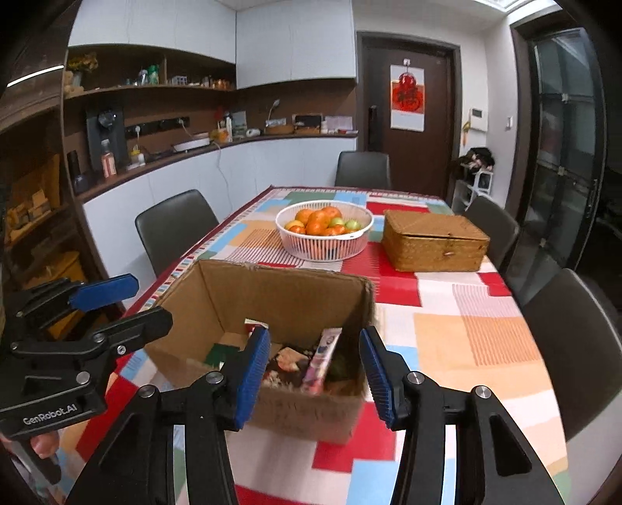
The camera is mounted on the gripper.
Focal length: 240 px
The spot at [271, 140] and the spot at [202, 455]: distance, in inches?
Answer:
Estimated: 82.7 inches.
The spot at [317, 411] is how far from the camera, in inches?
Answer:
About 6.3 inches.
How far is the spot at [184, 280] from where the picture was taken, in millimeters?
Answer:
About 271 millimeters from the camera.
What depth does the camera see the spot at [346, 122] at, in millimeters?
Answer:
1807 millimeters or so.
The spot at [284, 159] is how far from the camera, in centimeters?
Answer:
Roughly 186.7 centimeters from the viewpoint.
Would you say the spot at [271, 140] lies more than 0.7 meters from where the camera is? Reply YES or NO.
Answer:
YES.
